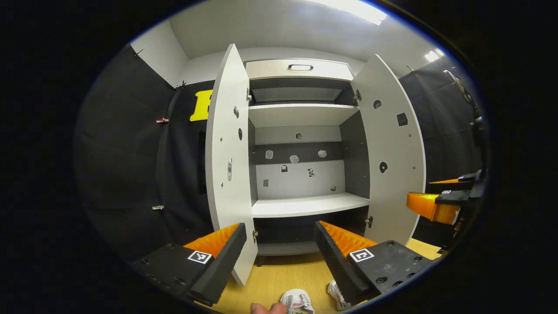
| straight-line distance the white shoe cabinet @ <301, 204> to the surface at <193, 191> (metres) | 0.736 |
| the handle @ <300, 66> z distance from camera (metres) | 0.497 |
| camera depth of the white shoe cabinet @ <301, 204> (metres) | 0.563 |
